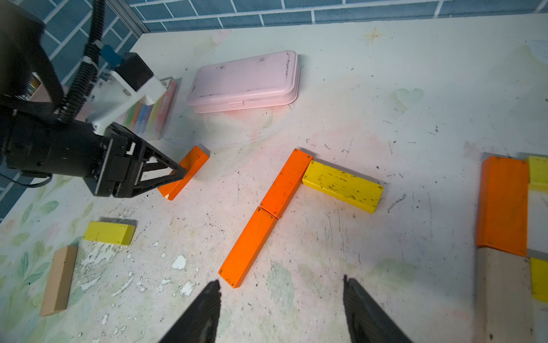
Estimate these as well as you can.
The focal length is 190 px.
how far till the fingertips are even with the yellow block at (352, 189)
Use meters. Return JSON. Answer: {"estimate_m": 0.135}
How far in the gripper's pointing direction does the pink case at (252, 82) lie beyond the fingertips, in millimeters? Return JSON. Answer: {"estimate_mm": 286}
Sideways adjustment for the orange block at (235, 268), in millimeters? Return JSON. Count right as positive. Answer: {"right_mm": -51}
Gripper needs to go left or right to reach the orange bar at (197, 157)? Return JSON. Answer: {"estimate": "left"}
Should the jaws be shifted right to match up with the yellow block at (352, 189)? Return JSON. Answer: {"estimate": true}
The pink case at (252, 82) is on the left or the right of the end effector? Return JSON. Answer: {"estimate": "left"}
